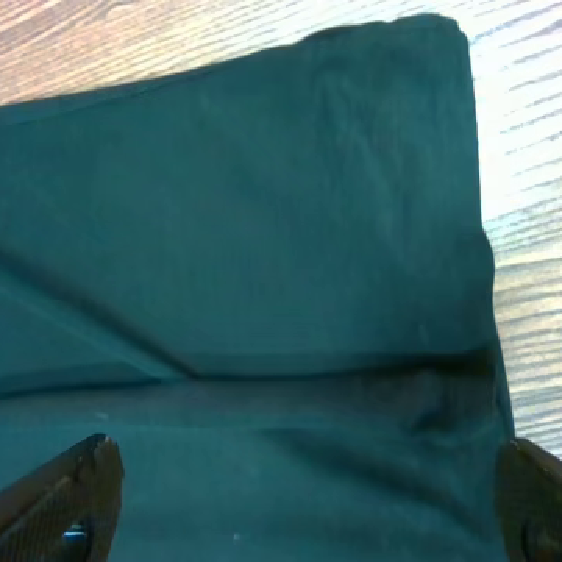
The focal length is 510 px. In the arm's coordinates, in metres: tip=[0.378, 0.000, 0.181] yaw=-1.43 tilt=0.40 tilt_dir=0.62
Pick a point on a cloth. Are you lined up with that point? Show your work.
Cloth: pixel (163, 263)
Where the gripper would land: (373, 316)
Gap right in the image: about -0.126 m
Gap up in the image: about 0.028 m
Image right, in the arm's axes = (cos(yaw), sin(yaw)) = (cos(-1.43), sin(-1.43)) = (0.140, -0.990)
Image up, in the arm's axes = (-sin(yaw), cos(yaw)) = (0.990, 0.140)
Move = gap right * image right + gap up * image up = -0.126 * (0.140, -0.990) + 0.028 * (0.990, 0.140) = (0.010, 0.129) m
Goal = tip + move = (0.378, 0.000) + (0.010, 0.129) = (0.388, 0.129) m
Length of the move = sqrt(0.010^2 + 0.129^2) = 0.129 m
Lined up (within 0.02 m)? 0.129 >= 0.02, so no
